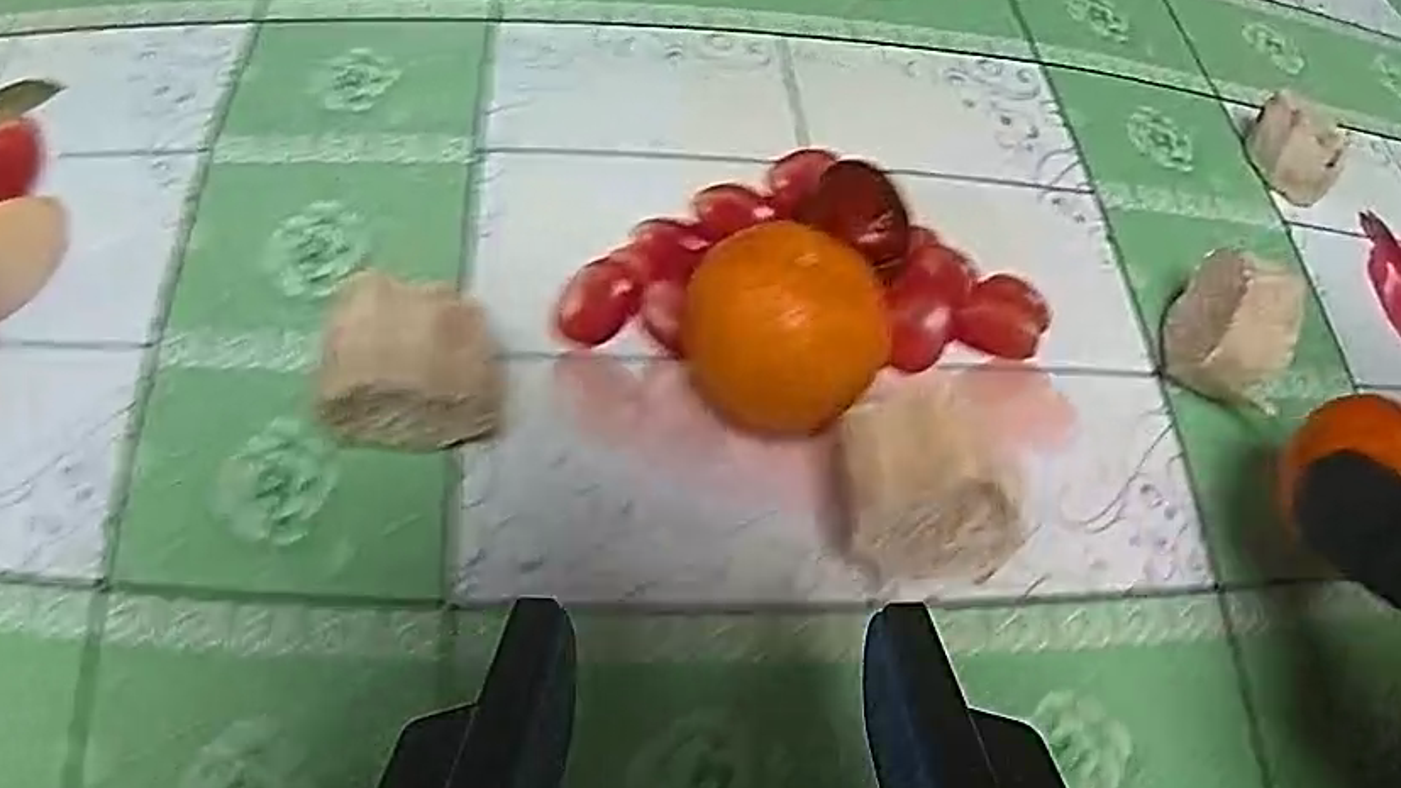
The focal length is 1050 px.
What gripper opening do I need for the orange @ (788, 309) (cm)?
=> about 3.3 cm
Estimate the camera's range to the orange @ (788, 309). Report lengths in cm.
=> about 16.1 cm
